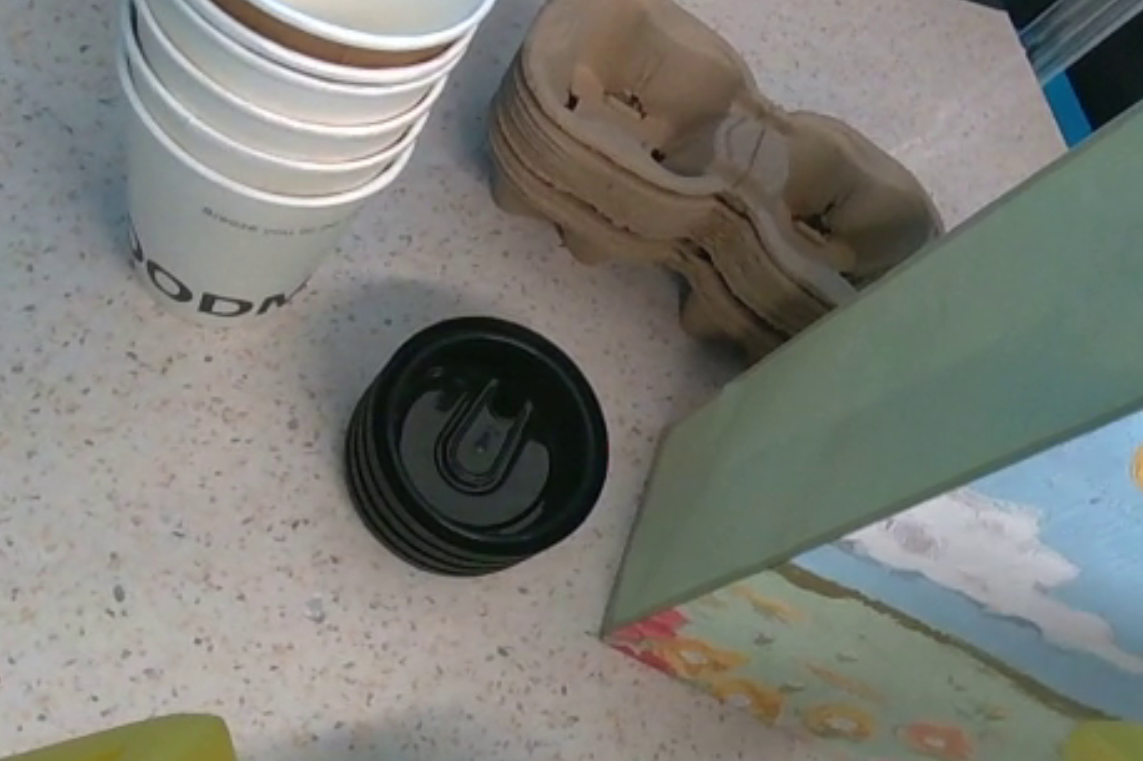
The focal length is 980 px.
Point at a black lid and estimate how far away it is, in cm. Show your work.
Pixel: (477, 435)
Opposite edges: (389, 362), (562, 535)
Span in pixels = √((562 - 389)² + (535 - 362)²) = 245 px
Real span ≈ 8.5 cm
Distance = focal length × real span / span in pixels = 980 × 8.5 / 245 = 34.0 cm
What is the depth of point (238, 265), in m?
0.319
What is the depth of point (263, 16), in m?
0.221
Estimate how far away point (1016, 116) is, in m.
0.763
